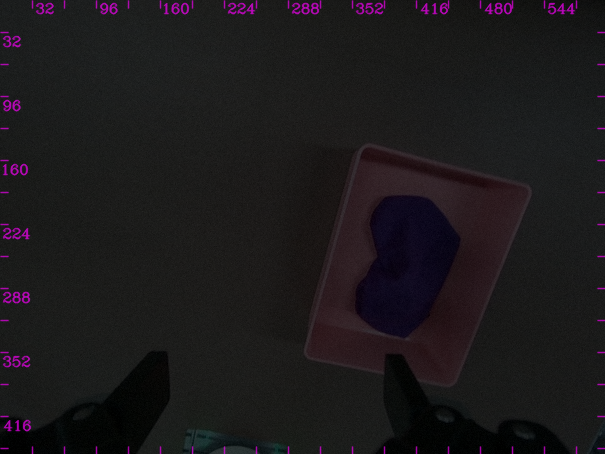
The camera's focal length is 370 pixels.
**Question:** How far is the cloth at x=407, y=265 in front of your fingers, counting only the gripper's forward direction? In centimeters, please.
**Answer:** 40.3 centimeters

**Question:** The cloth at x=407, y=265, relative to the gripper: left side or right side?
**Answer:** right

